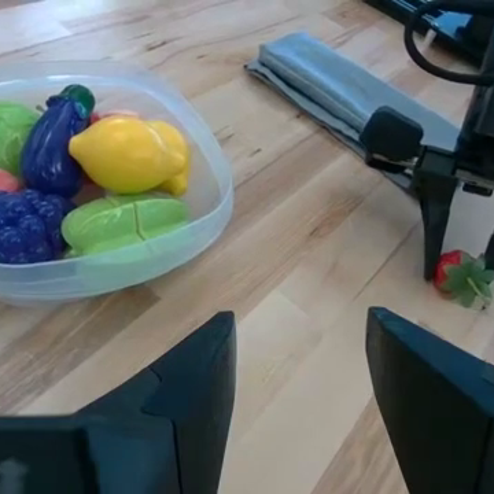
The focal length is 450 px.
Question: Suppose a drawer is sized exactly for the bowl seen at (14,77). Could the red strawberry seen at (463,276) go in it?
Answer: yes

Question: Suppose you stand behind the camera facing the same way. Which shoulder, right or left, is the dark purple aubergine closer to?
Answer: left

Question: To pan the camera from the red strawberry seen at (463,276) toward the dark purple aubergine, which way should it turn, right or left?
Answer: left

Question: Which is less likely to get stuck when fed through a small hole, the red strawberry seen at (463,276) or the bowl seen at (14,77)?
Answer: the red strawberry

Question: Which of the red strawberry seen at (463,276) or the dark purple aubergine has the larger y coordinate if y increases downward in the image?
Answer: the red strawberry

